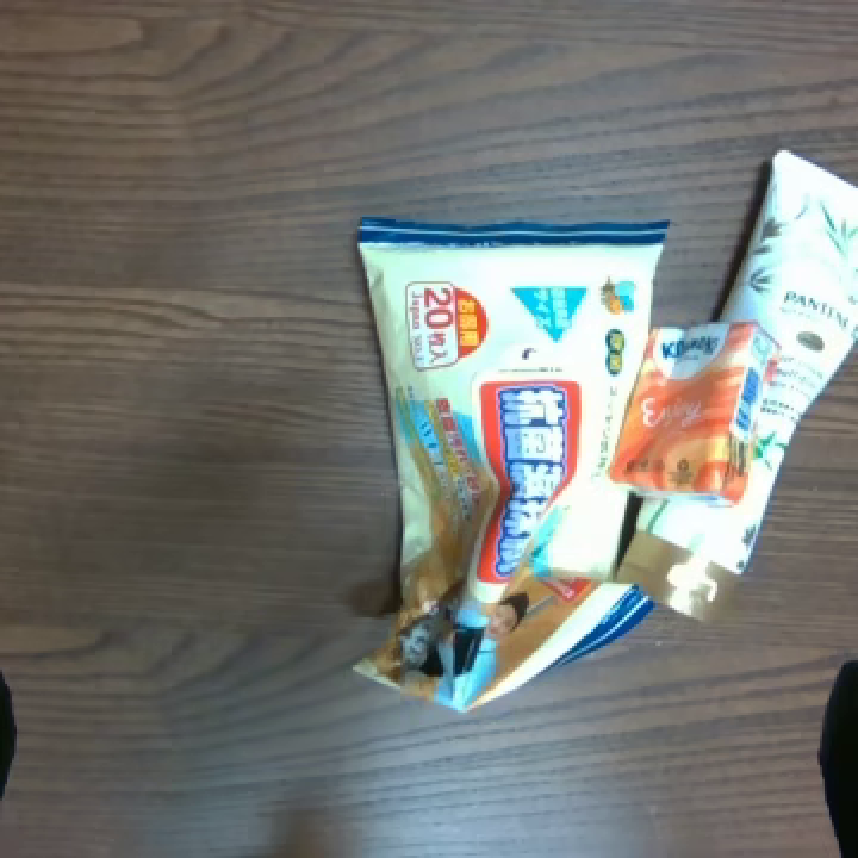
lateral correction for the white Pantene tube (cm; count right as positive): 19.1
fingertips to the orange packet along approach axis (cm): 22.0
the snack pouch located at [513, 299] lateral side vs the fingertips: right
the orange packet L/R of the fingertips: right
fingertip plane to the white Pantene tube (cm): 27.4
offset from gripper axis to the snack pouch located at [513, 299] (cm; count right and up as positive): [4.7, -2.2]
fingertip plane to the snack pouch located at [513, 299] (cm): 24.9
